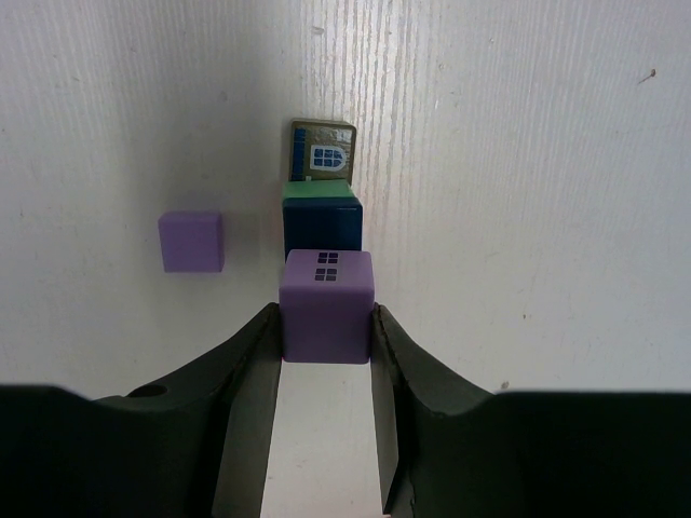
Which is it in the photo: is the dark blue cube located at 321,227 to the left or to the right of the loose purple cube located at 191,241? -> right
In the camera's frame, what displacement brings the dark blue cube located at 321,227 to where the green cube located at 315,191 is? Give left/right, up/down and forward/back. -> 3 mm to the left, 16 mm up and 16 mm forward
Does the dark blue cube located at 321,227 measure narrower than 8 mm? Yes or no? -> no
if the fingers only open to 20 mm, is the loose purple cube located at 191,241 too wide for them? Yes or no? -> yes
